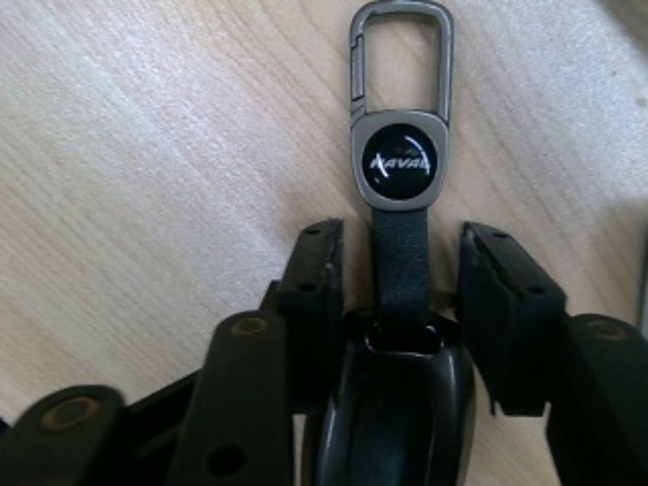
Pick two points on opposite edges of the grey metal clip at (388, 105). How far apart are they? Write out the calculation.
Physical size ≈ 2.0 cm
Endpoints: (353, 105), (448, 105)
Size in the image = 448 − 353 = 95 px
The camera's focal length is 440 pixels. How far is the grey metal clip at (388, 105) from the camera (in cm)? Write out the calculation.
Distance = focal length × physical size / size in the image = 440 × 2.0 / 95 = 9.3 cm
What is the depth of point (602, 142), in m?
0.098
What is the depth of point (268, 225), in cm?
10.5
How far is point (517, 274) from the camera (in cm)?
7.3
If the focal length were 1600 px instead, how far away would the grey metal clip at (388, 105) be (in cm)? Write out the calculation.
Distance = focal length × physical size / size in the image = 1600 × 2.0 / 95 = 33.7 cm
